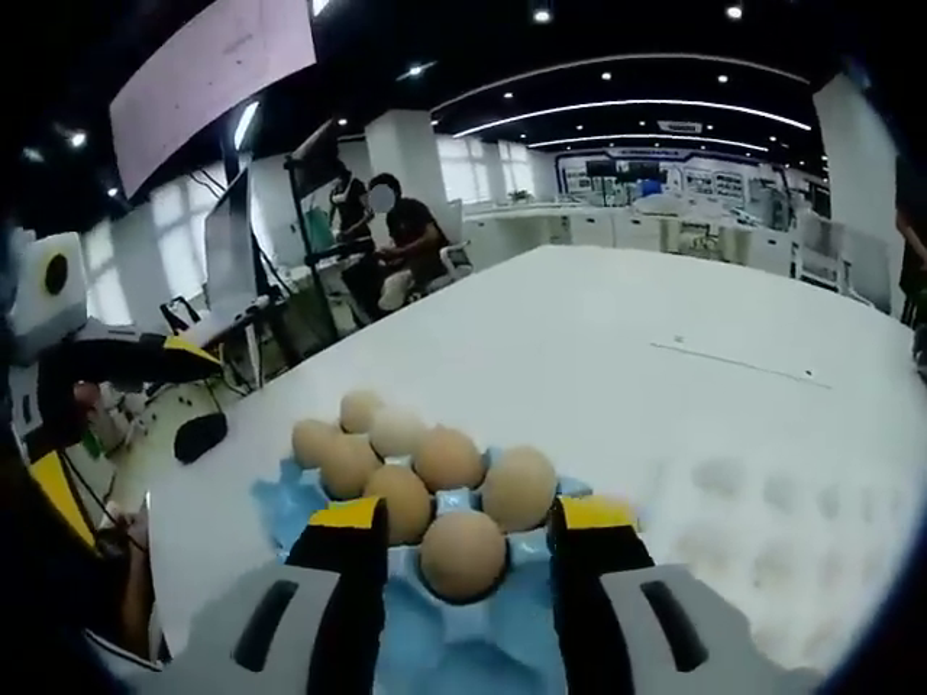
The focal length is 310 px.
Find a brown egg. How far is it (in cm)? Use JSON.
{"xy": [445, 462], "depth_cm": 16.9}
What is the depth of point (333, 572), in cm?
6.1
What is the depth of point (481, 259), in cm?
312.0
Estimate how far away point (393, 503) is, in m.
0.143
